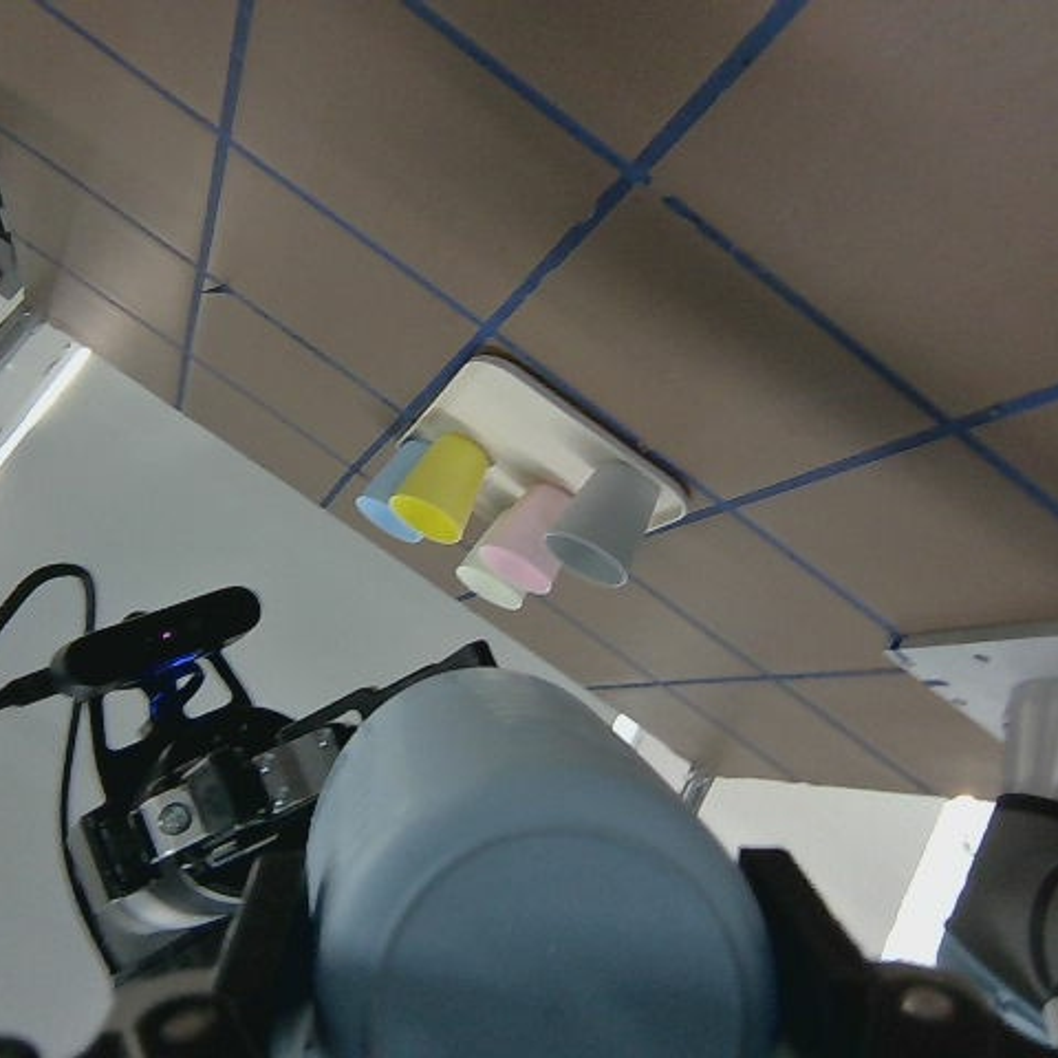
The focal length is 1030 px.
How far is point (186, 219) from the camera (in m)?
0.688
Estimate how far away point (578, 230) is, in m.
0.506
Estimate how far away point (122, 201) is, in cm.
71.6
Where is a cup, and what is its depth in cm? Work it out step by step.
Position in the image: (596, 538)
Opposite edges: (567, 507), (641, 535)
Apparent size = √((641 - 567)² + (535 - 507)²) = 79 px
Actual size ≈ 5.3 cm
Depth = focal length × actual size / apparent size = 1030 × 5.3 / 79 = 69.1 cm
